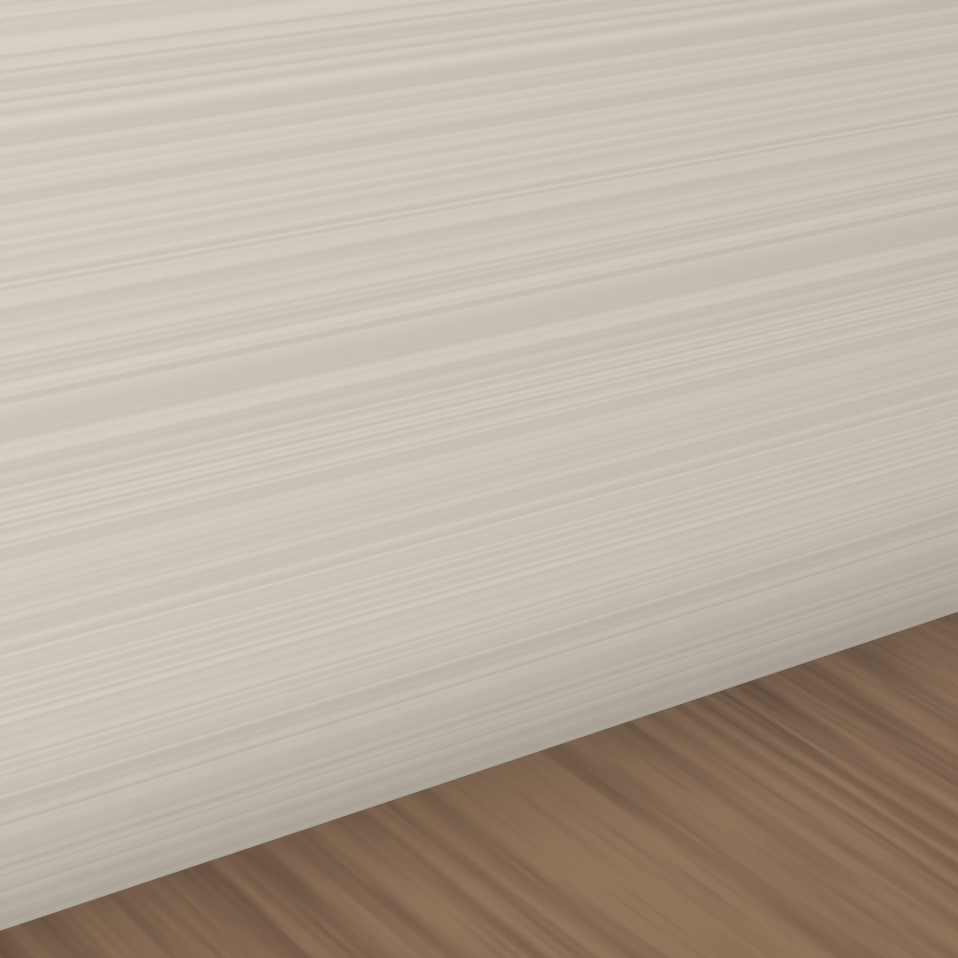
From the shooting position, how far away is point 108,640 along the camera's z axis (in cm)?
44.2

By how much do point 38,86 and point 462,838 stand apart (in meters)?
0.15

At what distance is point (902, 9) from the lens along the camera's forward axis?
1.674 ft

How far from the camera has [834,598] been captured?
55.1cm

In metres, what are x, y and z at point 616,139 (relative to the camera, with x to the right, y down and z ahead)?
(0.023, -0.058, 0.476)

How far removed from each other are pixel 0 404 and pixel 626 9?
5.07 inches

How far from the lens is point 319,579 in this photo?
0.47m

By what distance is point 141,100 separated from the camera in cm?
41.4

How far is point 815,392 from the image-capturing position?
0.53 metres

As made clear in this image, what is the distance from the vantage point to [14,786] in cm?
43.9

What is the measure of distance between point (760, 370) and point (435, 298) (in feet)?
0.27

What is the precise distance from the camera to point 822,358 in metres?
0.53

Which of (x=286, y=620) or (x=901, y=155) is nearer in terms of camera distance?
(x=286, y=620)

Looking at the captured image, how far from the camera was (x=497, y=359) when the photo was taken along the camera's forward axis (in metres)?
0.47

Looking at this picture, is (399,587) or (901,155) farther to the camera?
(901,155)

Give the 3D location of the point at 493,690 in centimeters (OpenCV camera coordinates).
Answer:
(0.3, 3.8, 49.9)

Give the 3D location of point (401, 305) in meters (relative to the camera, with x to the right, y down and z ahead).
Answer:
(-0.013, -0.029, 0.458)

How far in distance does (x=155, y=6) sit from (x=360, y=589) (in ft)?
0.36

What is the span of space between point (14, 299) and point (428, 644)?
4.35 inches

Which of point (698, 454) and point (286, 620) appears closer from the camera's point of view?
point (286, 620)

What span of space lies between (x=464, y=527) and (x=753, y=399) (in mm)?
69
